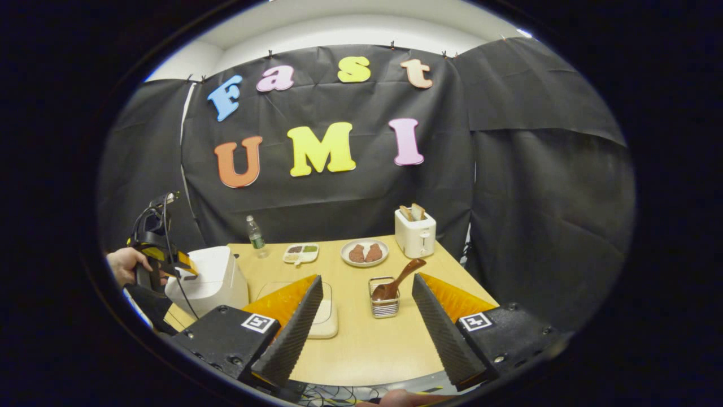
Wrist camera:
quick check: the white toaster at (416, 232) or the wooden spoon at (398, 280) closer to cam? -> The wooden spoon.
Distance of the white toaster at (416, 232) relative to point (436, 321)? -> About 55.8 cm.
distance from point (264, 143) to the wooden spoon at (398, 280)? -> About 93.8 cm.
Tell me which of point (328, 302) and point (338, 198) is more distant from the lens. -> Point (338, 198).
